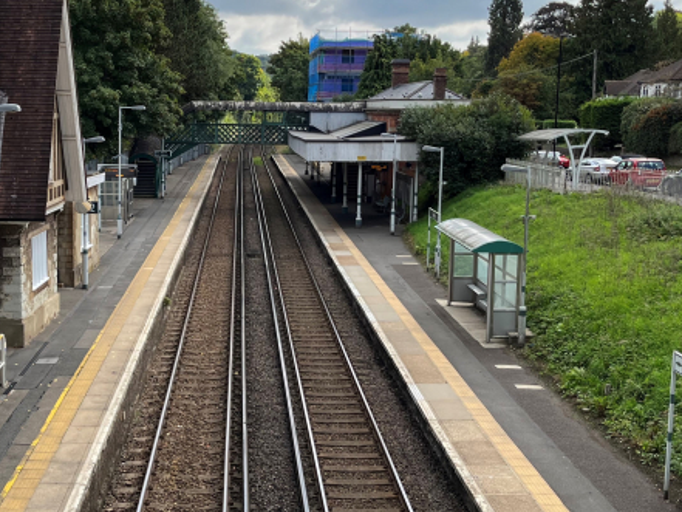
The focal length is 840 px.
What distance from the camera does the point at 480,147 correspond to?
41585 mm

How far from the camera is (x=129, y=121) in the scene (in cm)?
4441

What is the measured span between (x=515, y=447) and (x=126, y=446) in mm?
7158

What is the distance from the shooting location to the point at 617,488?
45.5 ft

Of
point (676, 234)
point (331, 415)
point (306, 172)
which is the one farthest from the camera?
point (306, 172)

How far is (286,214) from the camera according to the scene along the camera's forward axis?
5084 centimetres

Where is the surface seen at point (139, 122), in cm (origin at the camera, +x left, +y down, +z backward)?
(1108, -733, -4502)

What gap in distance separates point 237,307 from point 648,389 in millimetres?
14076

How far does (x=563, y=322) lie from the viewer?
71.9 ft

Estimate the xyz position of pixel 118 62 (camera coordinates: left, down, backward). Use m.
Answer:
(11.69, -10.16, -42.73)

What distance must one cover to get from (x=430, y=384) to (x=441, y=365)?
1.54 metres

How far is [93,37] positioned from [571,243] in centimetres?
2681

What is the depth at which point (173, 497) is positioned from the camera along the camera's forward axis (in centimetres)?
1360

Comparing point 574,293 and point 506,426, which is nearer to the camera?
point 506,426

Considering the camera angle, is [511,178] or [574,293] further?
[511,178]

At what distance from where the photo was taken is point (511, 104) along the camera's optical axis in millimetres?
42953

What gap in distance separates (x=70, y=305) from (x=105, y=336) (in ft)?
14.0

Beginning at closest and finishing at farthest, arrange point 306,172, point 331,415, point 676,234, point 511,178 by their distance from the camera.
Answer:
point 331,415 → point 676,234 → point 511,178 → point 306,172

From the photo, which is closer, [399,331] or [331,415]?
[331,415]

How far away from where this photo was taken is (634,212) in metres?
28.9

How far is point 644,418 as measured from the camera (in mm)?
16130

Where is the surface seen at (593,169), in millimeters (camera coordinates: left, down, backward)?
(-13386, -4676, -46354)

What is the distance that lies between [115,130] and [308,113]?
22863 millimetres
